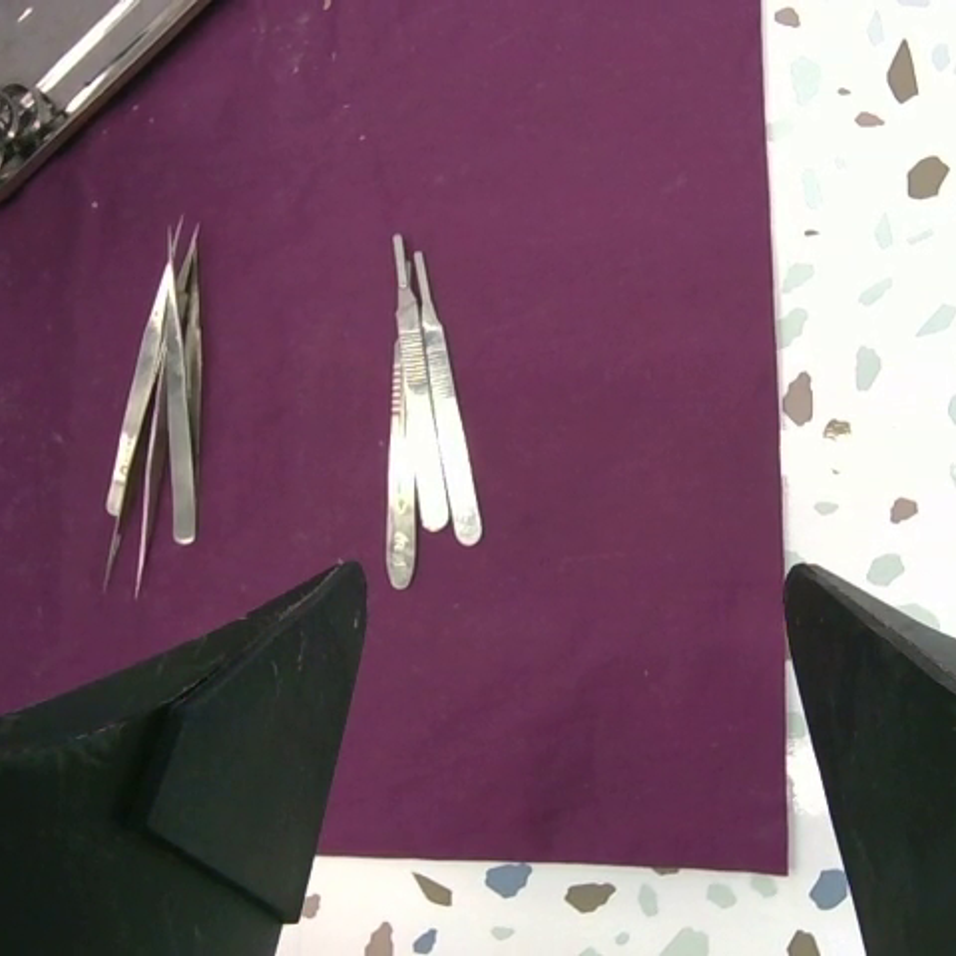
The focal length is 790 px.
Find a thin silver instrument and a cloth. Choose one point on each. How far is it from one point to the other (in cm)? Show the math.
Thin silver instrument: at (457, 469), depth ~ 31.6 cm
Cloth: at (568, 702), depth ~ 30.1 cm
Difference across the image ~ 10.1 cm
Depth difference = 31.6 - 30.1 = 1.5 cm
Distance = sqrt(difference across the image**2 + depth difference**2) = sqrt(10.1**2 + 1.5**2) = 10.2 cm
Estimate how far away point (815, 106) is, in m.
0.312
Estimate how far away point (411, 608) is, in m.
0.314
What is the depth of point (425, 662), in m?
0.311
